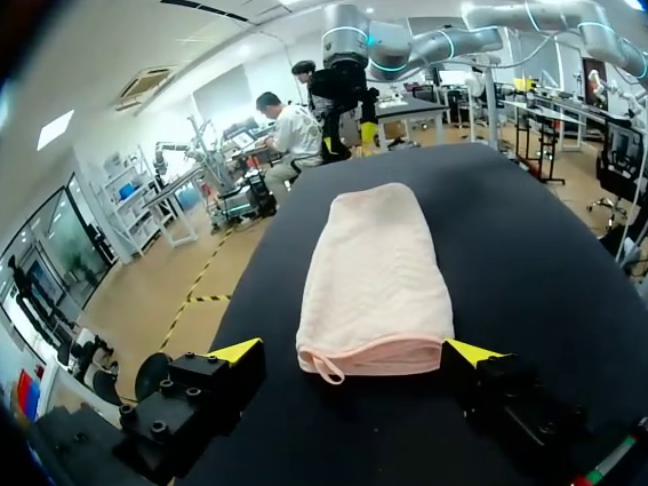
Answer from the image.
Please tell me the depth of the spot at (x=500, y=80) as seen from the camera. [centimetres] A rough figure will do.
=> 299 centimetres
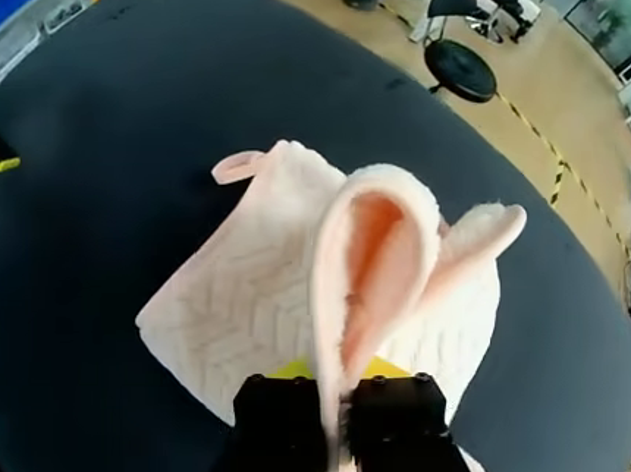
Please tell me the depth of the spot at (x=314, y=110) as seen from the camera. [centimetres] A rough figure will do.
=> 26 centimetres
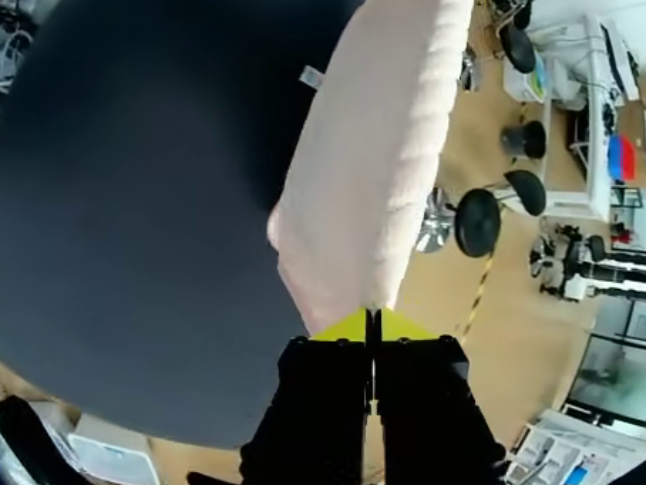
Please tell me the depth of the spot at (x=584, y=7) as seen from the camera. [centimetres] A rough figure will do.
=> 98 centimetres
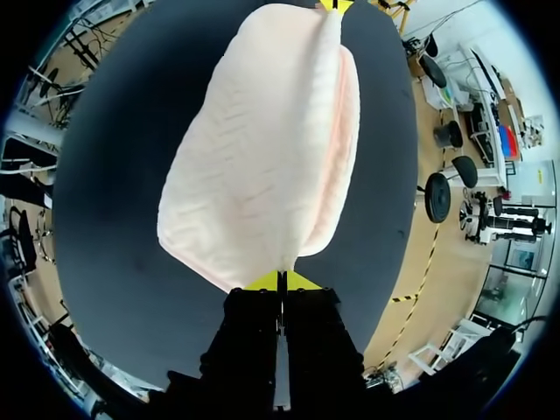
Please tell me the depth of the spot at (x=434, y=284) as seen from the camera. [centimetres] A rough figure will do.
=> 134 centimetres
